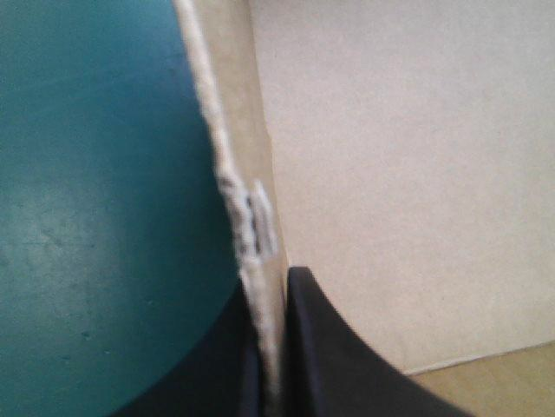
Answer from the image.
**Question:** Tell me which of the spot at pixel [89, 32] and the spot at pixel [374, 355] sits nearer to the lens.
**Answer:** the spot at pixel [374, 355]

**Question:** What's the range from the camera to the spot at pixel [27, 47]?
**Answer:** about 0.161m

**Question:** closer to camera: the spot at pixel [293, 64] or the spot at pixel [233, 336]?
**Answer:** the spot at pixel [233, 336]

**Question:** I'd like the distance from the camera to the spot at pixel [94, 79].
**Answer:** about 0.164m

